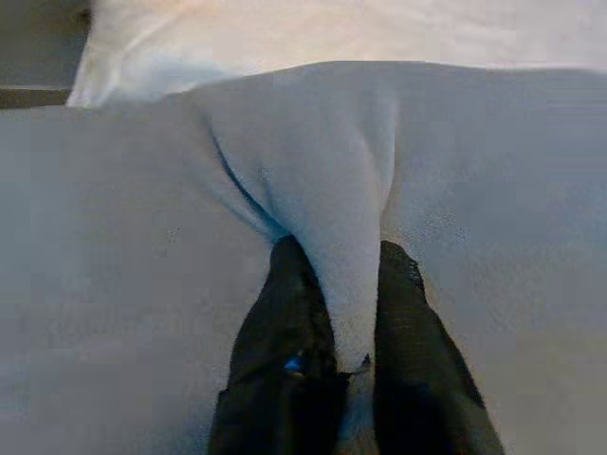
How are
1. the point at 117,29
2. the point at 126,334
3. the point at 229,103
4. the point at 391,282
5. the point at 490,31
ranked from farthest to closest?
1. the point at 490,31
2. the point at 117,29
3. the point at 229,103
4. the point at 126,334
5. the point at 391,282

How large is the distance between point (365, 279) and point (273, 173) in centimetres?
4.8

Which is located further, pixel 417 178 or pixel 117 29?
pixel 117 29

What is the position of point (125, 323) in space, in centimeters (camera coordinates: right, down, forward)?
(-4.4, 2.5, 9.5)

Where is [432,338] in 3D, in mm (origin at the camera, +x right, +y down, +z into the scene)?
(20, 18, 60)

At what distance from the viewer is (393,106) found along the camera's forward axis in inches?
4.74

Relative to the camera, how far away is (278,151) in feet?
0.36

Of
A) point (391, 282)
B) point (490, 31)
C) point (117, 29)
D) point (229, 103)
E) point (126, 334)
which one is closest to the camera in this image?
point (391, 282)

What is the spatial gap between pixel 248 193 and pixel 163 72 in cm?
22.7

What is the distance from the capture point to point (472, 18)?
0.41 meters

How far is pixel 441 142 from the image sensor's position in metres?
0.12

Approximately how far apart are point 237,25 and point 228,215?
0.891 ft

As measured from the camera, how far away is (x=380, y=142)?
111 millimetres

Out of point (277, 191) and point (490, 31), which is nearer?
point (277, 191)

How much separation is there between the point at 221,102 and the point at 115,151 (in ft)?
0.13

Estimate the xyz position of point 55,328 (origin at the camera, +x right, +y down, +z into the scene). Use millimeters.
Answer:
(-63, 27, 96)

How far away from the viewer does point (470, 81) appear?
133mm

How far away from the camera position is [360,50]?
0.34 meters

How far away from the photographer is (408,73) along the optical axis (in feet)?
0.42

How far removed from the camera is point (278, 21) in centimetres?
33.4

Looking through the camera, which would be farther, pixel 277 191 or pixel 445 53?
pixel 445 53

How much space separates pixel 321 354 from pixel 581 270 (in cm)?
7.5

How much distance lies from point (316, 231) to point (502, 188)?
0.06m
